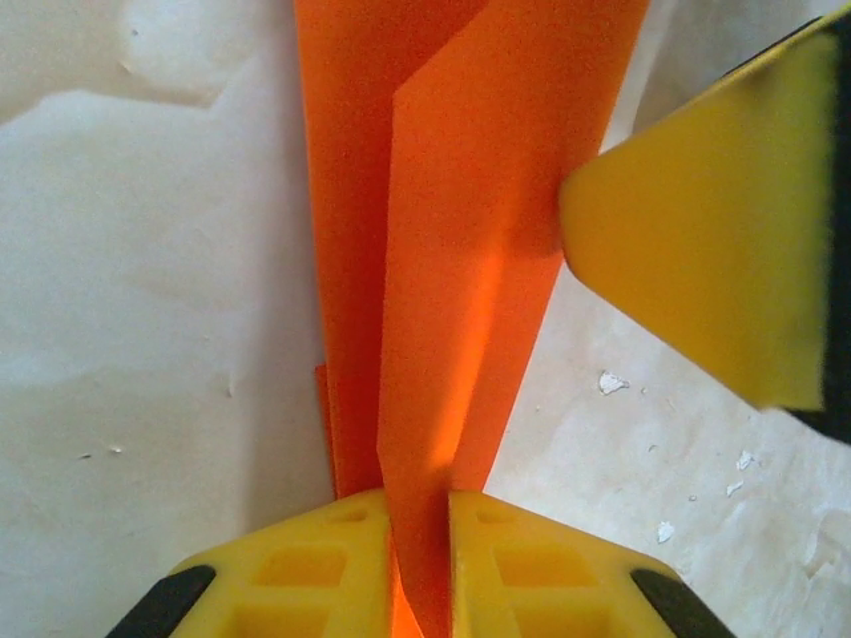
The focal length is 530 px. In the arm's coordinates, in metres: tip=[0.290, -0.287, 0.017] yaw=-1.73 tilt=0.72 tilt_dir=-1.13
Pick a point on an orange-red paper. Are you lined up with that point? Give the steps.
Orange-red paper: pixel (452, 239)
Spot straight below the gripper: (421, 514)
Gap right in the picture ≈ 0.001 m
Gap up in the picture ≈ 0.048 m
Picture right, in the arm's axes = (cos(yaw), sin(yaw)) = (cos(-1.73), sin(-1.73)) = (-0.159, -0.987)
Picture up, in the arm's axes = (-sin(yaw), cos(yaw)) = (0.987, -0.159)
Move = gap right × picture right + gap up × picture up = 0.001 × (-0.159, -0.987) + 0.048 × (0.987, -0.159) = (0.047, -0.009) m
Goal = tip + move = (0.290, -0.287) + (0.047, -0.009) = (0.337, -0.296) m
Distance to move = √(0.047² + (-0.009)²) = 0.048 m
Lined up (within 0.02 m)? 0.048 ≥ 0.02, so no
